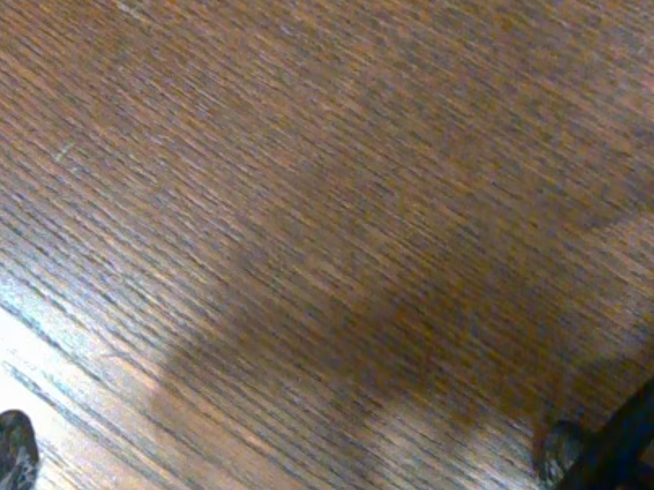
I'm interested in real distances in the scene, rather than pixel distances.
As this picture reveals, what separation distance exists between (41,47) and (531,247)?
0.109m

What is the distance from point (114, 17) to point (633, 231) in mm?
110

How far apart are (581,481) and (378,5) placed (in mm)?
90

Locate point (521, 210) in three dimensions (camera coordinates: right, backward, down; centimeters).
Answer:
(3.6, -9.9, -0.6)

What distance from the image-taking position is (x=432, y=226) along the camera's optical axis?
10.1 centimetres

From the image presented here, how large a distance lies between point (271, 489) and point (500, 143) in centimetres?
8.2

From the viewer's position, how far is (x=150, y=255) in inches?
4.28

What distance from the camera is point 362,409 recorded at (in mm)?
103

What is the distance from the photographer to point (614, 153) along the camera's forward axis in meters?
0.097

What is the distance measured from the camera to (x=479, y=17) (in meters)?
0.100

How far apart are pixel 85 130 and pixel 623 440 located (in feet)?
0.377

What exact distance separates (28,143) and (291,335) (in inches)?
2.80

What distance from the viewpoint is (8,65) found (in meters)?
0.112

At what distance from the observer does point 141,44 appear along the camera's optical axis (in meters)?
0.108

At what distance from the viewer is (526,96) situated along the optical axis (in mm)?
99

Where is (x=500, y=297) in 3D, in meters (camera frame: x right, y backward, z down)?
(0.032, -0.100, 0.010)

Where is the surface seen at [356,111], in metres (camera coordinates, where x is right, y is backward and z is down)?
(0.005, -0.103, -0.026)

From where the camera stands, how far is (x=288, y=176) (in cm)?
10.5
